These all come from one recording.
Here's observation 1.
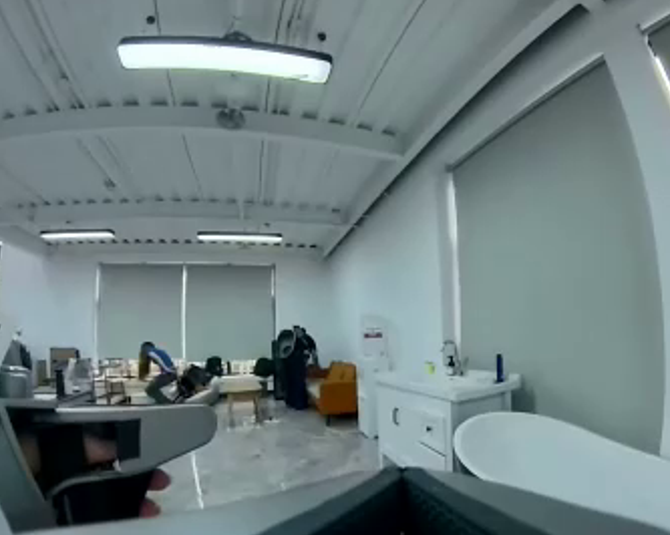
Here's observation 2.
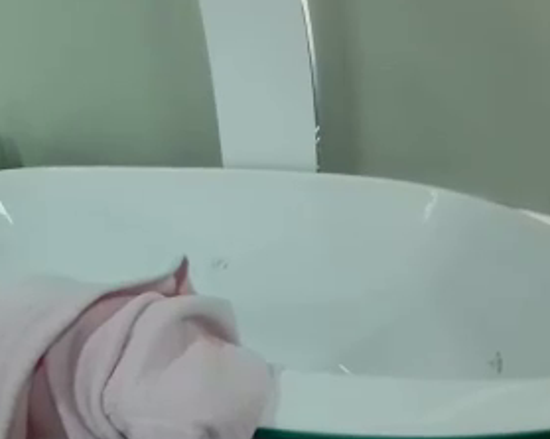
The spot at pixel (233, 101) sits 2.2 feet from the camera.
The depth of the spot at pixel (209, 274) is 2.3 feet.
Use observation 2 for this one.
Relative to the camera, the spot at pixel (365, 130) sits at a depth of 2.7 feet.
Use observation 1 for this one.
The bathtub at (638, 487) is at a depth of 2.0 feet.
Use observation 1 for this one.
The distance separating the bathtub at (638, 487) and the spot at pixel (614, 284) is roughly 3.1 feet.
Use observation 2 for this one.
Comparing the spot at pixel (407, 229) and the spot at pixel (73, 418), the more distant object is the spot at pixel (407, 229).
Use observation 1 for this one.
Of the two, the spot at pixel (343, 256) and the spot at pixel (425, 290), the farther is the spot at pixel (343, 256).
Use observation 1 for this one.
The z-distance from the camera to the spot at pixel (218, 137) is 9.1 feet.
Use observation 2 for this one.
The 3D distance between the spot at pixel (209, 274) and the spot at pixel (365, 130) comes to 1.8 feet.
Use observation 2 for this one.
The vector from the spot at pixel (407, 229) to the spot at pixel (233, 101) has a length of 1.5 feet.
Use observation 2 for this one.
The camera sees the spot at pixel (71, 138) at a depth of 2.8 feet.
